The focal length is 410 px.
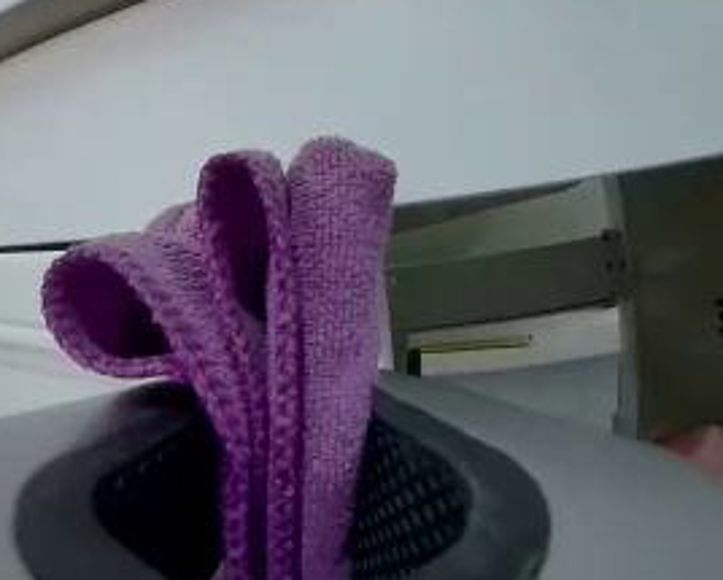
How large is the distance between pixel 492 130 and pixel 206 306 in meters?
0.087

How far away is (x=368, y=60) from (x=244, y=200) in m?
0.066

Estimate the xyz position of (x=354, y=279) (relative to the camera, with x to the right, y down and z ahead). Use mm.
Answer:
(-1, -2, 73)

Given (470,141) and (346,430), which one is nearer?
(346,430)

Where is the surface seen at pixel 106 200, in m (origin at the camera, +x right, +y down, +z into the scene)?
(-0.091, -0.028, 0.127)

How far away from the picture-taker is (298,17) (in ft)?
0.348

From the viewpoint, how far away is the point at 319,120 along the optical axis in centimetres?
11.2

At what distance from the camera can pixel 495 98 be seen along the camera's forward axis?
104 mm

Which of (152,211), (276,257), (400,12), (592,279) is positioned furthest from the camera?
(592,279)

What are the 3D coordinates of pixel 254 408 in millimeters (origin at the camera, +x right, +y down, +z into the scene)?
(-18, 21, 73)

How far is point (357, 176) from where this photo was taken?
0.072 meters

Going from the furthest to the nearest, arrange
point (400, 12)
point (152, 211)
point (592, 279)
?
point (592, 279) > point (152, 211) > point (400, 12)

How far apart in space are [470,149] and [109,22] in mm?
143

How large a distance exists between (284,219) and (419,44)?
0.075 m

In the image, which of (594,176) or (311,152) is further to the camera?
(594,176)

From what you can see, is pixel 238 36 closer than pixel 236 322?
No

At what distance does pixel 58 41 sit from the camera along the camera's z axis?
0.119 metres

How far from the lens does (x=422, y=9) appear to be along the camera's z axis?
0.101 m

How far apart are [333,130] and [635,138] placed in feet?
0.287

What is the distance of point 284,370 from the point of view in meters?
0.071

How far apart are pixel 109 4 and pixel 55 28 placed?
0.104ft

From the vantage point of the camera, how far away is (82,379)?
145mm

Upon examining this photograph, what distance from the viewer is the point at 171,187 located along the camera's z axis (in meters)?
0.122
